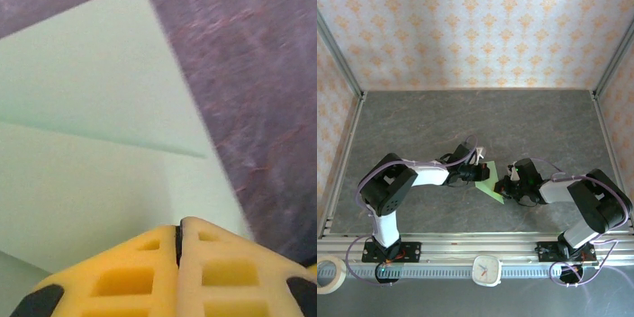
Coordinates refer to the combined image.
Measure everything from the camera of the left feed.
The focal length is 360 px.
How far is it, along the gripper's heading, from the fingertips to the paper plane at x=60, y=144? 0.010 m
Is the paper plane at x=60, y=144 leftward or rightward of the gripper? left
